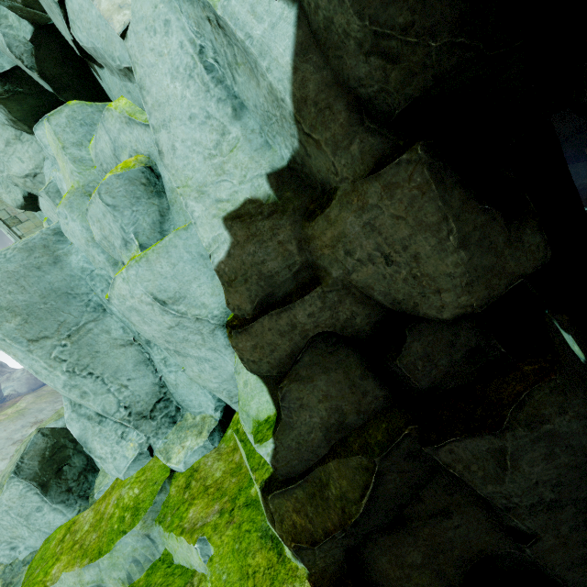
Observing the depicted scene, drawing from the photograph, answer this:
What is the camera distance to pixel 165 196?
15.1 ft

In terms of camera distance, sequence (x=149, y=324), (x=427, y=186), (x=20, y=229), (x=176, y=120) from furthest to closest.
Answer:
1. (x=20, y=229)
2. (x=149, y=324)
3. (x=176, y=120)
4. (x=427, y=186)

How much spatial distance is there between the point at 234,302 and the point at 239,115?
1.87 m

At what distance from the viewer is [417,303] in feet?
9.11

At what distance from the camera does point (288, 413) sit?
10.8ft

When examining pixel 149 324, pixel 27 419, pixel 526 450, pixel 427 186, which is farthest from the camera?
pixel 27 419

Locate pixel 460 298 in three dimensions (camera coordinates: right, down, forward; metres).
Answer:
(1.47, 0.04, 2.59)

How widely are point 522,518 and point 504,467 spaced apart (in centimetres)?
73

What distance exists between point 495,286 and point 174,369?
18.6 feet

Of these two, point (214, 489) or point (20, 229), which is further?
point (20, 229)

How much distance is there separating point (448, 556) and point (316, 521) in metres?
1.40

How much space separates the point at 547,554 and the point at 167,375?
6.09 metres

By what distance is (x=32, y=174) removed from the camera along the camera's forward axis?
812 cm

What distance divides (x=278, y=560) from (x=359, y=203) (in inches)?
164

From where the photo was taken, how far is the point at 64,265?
5723 mm

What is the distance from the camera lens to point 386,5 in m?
1.72

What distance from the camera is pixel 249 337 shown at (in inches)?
127

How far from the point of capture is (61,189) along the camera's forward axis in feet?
21.9

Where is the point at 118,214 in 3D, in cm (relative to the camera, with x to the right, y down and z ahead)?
(-262, -119, 440)

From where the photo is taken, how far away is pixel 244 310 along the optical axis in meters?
3.23

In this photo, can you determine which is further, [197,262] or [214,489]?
[214,489]

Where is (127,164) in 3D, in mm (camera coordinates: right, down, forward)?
(-2462, -1905, 4340)

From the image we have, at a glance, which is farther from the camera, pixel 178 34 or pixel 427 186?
pixel 178 34
